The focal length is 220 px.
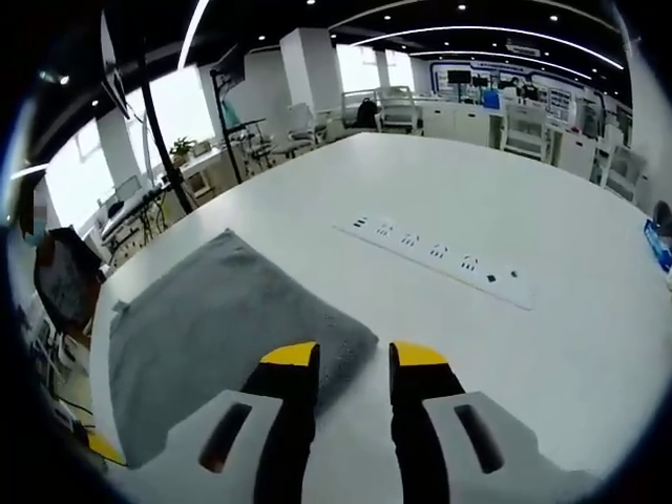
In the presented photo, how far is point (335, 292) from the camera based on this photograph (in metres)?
0.239

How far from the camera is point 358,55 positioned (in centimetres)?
412.7

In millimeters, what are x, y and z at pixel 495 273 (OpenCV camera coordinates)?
(170, 33, 216)

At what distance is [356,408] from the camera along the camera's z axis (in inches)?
5.45

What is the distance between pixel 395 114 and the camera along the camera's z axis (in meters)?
2.274

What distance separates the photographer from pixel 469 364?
0.482 feet

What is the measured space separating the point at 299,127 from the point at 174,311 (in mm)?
3216

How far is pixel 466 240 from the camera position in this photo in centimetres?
26.7

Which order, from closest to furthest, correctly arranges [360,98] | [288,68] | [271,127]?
1. [360,98]
2. [288,68]
3. [271,127]

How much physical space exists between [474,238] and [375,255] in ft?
0.454

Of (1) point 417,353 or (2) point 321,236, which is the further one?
(2) point 321,236

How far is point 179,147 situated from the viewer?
2.082m

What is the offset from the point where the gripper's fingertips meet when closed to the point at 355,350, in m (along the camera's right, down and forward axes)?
(-0.005, 0.036, 0.050)

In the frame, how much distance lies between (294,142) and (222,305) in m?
2.997

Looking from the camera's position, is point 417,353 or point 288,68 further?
point 288,68

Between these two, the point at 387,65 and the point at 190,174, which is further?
the point at 387,65

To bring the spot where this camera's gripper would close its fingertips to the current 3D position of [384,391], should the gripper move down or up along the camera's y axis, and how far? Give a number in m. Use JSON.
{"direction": "down", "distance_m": 0.060}

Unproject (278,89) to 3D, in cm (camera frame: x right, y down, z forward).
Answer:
(-147.6, -333.7, 375.8)

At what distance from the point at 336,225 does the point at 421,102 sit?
2.649m

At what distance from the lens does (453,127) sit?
1.945 meters

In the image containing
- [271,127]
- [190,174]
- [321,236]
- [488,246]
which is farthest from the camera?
[271,127]

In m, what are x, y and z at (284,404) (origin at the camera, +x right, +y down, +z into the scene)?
(-0.020, 0.051, 0.056)

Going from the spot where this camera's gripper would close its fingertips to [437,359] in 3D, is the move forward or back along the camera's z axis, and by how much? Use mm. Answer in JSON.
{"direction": "back", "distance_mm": 45}

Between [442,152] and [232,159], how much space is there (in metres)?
1.667

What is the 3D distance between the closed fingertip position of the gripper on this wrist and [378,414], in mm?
74

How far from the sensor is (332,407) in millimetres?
141

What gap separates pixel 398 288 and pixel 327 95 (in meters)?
4.414
